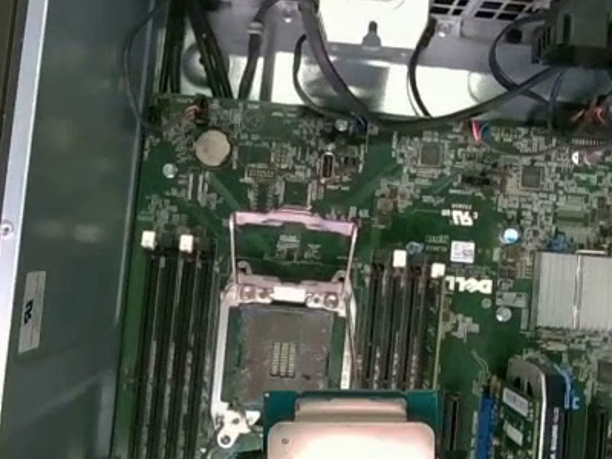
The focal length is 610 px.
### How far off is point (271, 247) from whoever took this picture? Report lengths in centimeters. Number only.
34.2

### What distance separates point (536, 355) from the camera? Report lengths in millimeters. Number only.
337

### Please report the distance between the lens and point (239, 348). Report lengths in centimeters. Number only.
33.7

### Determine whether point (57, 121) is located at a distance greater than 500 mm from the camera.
no

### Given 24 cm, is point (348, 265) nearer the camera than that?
no

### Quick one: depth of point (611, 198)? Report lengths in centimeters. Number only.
34.1

